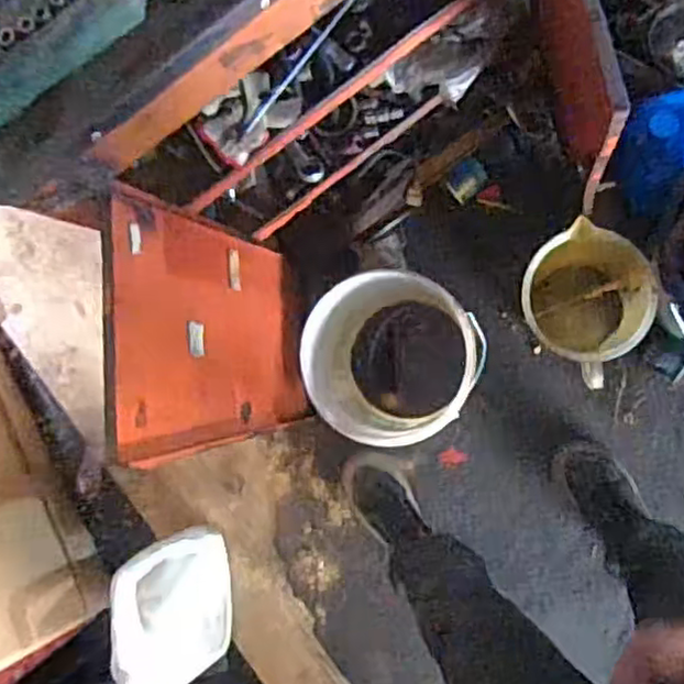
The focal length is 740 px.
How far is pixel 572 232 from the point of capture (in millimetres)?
1080

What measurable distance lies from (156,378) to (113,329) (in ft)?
0.330

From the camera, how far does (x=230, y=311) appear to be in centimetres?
100.3

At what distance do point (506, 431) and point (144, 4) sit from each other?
100.1cm

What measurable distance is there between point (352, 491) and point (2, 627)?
619 mm

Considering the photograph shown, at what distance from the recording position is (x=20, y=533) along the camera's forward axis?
1.424 meters

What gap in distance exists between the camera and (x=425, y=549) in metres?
1.332

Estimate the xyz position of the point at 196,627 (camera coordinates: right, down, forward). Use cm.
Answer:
(-23.7, 48.0, 130.1)

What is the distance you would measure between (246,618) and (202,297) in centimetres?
77.9

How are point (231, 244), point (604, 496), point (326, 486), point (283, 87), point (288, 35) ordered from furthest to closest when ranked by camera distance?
point (326, 486) → point (604, 496) → point (231, 244) → point (283, 87) → point (288, 35)

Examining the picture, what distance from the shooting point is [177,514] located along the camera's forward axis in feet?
4.815

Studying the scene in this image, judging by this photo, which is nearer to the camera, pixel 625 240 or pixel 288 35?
pixel 288 35

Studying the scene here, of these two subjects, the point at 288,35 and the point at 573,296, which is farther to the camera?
the point at 573,296

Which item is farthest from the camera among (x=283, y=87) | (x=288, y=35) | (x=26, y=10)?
(x=283, y=87)

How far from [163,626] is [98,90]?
0.883m

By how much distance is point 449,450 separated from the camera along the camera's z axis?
137.8cm

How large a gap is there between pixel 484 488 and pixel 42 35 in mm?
1055

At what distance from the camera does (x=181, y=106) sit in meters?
0.677

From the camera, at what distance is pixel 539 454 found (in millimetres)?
1358

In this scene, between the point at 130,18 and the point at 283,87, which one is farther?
the point at 283,87

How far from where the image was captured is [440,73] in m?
0.984

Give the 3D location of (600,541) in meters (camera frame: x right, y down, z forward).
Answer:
(0.456, 0.348, 1.252)

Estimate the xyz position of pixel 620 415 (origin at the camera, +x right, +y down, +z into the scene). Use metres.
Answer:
(0.515, 0.133, 1.305)
